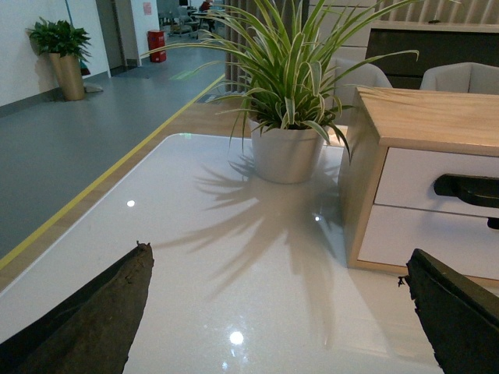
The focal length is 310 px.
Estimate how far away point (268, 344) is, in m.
0.362
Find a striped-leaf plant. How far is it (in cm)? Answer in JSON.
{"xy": [293, 62], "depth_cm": 54.0}
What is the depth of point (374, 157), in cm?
37.8
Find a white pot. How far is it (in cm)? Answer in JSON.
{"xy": [284, 152], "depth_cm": 63.0}
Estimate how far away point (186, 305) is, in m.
0.408
